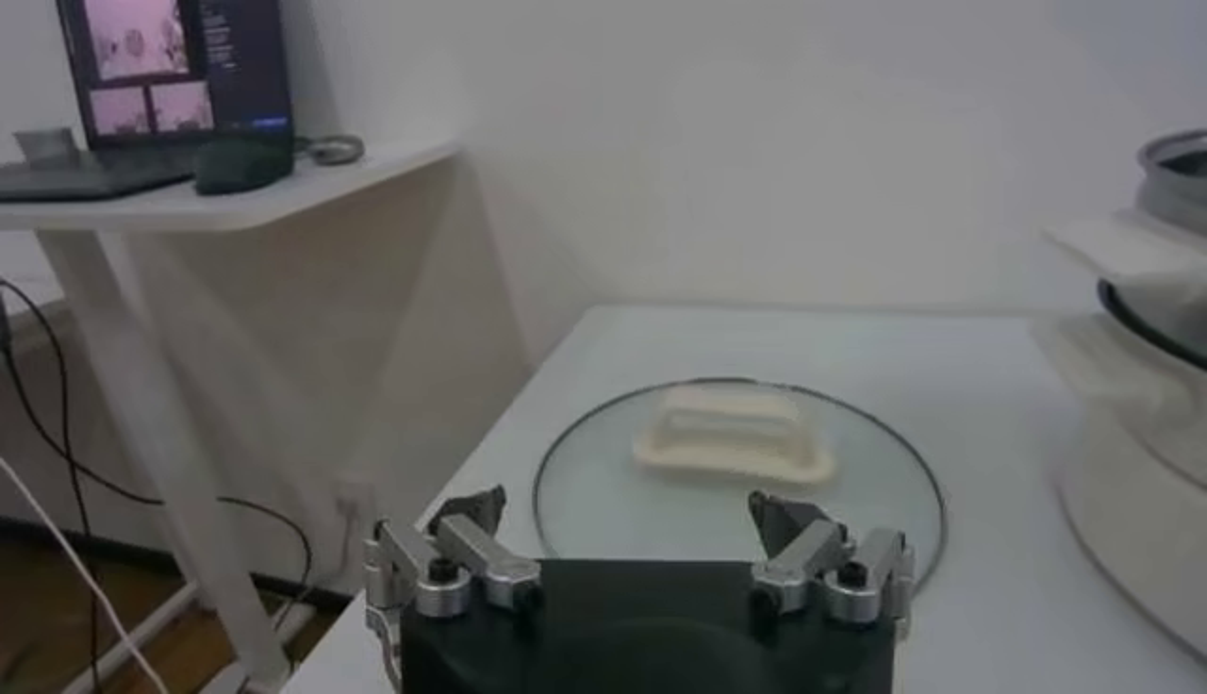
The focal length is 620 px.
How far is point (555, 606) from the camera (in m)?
0.15
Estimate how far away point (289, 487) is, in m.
1.15
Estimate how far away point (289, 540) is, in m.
1.22
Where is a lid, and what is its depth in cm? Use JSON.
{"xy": [617, 510], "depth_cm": 43.1}
